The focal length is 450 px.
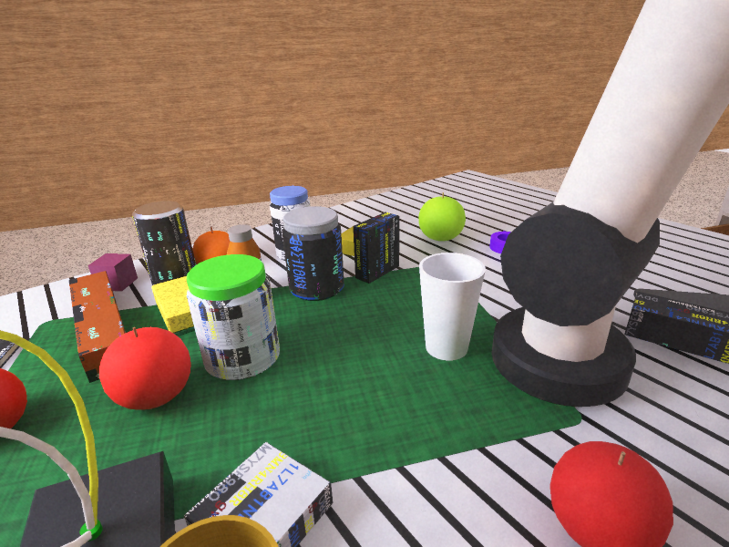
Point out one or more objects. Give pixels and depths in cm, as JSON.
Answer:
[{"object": "box", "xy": [376, 246], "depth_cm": 65.7}, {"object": "cube", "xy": [116, 269], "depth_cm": 66.0}, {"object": "cup", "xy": [449, 302], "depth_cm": 46.5}]

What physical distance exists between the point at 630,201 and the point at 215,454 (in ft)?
1.338

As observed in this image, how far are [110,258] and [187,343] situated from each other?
0.233 meters

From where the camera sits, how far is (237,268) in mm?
471

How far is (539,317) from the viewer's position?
42.6cm

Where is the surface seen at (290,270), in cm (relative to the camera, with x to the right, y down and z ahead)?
(-10.1, -0.4, 61.9)

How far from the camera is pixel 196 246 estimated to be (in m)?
0.684

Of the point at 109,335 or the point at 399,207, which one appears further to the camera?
the point at 399,207

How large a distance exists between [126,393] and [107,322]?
150mm

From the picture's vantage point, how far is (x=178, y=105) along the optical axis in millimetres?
2610

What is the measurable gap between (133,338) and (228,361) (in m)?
0.092

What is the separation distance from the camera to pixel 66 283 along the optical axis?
704 millimetres

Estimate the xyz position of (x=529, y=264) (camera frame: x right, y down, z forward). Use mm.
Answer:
(150, -8, 413)

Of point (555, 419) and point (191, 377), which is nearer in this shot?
point (555, 419)

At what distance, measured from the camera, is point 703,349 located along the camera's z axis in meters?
0.498

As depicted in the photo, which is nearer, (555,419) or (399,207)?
(555,419)

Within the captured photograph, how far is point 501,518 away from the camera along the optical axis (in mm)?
344

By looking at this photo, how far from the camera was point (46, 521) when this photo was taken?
310mm
